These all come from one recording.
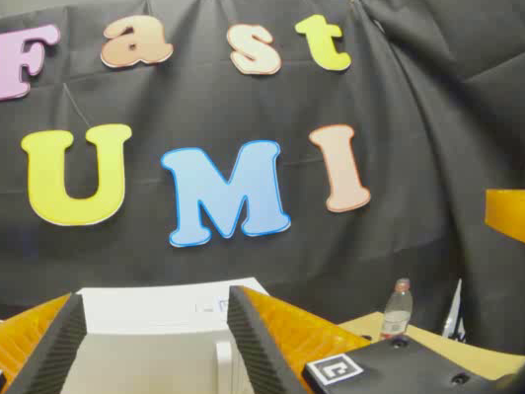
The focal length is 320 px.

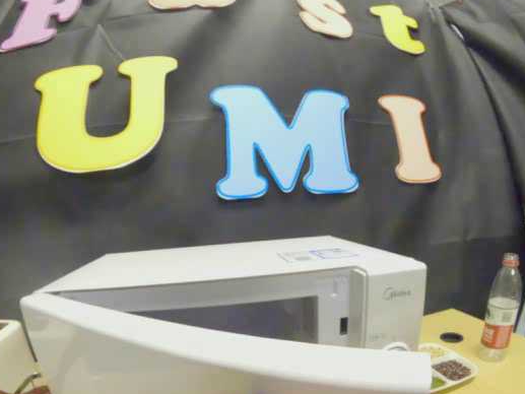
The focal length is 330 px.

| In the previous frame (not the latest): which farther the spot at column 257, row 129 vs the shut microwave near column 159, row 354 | spot at column 257, row 129 |
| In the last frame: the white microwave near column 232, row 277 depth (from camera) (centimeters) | 30.9 |
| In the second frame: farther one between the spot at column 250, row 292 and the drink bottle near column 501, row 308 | drink bottle near column 501, row 308 |
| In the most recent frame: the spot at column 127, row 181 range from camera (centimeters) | 67.5 |
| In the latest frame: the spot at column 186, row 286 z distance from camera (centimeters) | 29.7 |
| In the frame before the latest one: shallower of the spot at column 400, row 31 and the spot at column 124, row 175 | spot at column 124, row 175 |
